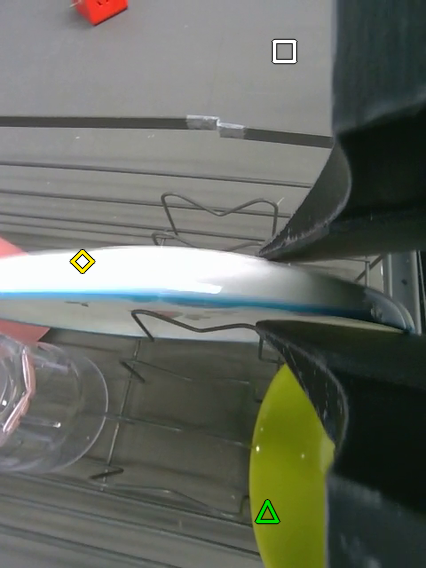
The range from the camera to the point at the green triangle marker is 8 in.
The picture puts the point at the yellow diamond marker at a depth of 4 in.
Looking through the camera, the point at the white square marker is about 17 in away.
